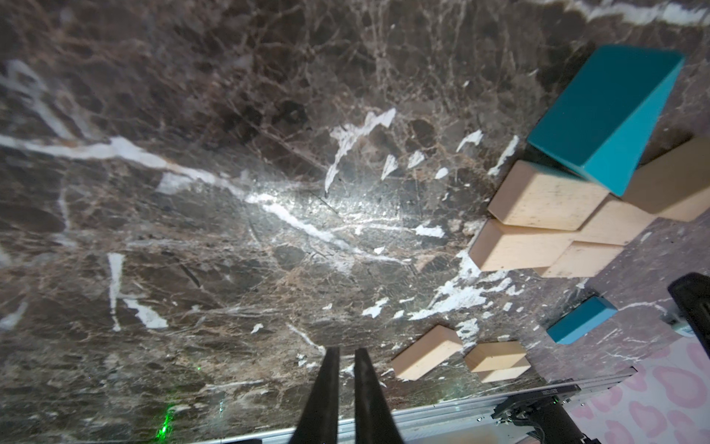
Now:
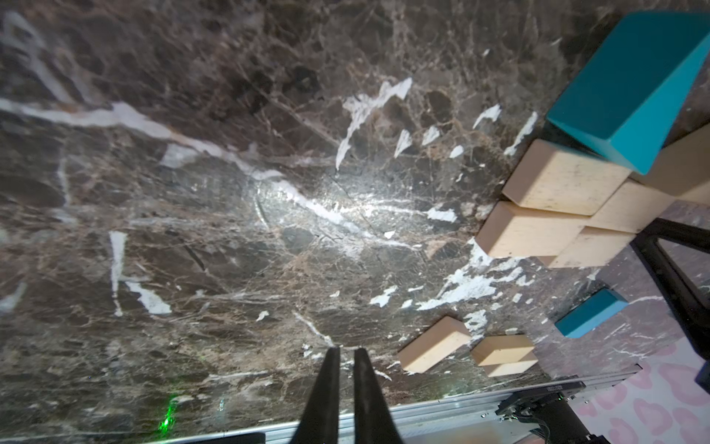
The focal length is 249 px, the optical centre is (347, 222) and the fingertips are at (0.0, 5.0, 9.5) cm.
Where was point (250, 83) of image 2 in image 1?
[240, 117]
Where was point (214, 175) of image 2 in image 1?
[208, 200]
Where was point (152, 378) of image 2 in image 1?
[150, 389]
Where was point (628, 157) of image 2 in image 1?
[602, 180]
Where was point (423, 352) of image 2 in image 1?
[416, 359]
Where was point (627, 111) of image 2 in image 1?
[599, 139]
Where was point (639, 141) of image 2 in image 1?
[612, 166]
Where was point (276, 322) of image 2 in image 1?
[270, 334]
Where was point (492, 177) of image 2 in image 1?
[477, 195]
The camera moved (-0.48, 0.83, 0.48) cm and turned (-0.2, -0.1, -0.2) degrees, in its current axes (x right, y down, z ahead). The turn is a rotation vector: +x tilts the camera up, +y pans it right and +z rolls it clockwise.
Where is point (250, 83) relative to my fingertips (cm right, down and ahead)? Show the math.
Match in image 1: (240, 117)
Lens distortion: small
Corrected for the turn = (240, 117) rotated by (0.2, 0.1, 0.2) degrees = (241, 116)
Disparity in y = 116 - 83 = 33 px
Pixels from centre = 116 - 222 = -106 px
Depth = (focal length × move down - pixels from centre × move ahead) / disparity = (249 × 0.83 - (-106) × 0.48) / 33 = (206.67 - (-50.88)) / 33 = 257.55 / 33 = 7.8 cm
Right of the camera ≈ -3.0 cm
Down from the camera ≈ -4.1 cm
From the fingertips = (right, down, depth) - fingertips = (-3.0, -4.1, 7.8) - (0.0, 5.0, 9.5) = (-3.0, -9.1, -1.7) cm
Would closing now pinch that exact spot? no
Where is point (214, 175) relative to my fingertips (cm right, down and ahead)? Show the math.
Match in image 1: (208, 200)
Lens distortion: small
Corrected for the turn = (208, 200) rotated by (0.2, 0.1, 0.2) degrees = (209, 199)
Disparity in y = 199 - 175 = 24 px
Pixels from centre = 199 - 222 = -23 px
Depth = (focal length × move down - pixels from centre × move ahead) / disparity = (249 × 0.83 - (-23) × 0.48) / 24 = (206.67 - (-11.04)) / 24 = 217.71 / 24 = 9.1 cm
Right of the camera = (x - centre x) × depth / focal length = (214 - 347) × 9.1 / 249 = -4.9 cm
Down from the camera = (y - centre y) × depth / focal length = (175 - 222) × 9.1 / 249 = -1.7 cm
From the fingertips = (right, down, depth) - fingertips = (-4.9, -1.7, 9.1) - (0.0, 5.0, 9.5) = (-4.9, -6.7, -0.4) cm
Would closing now pinch that exact spot? no
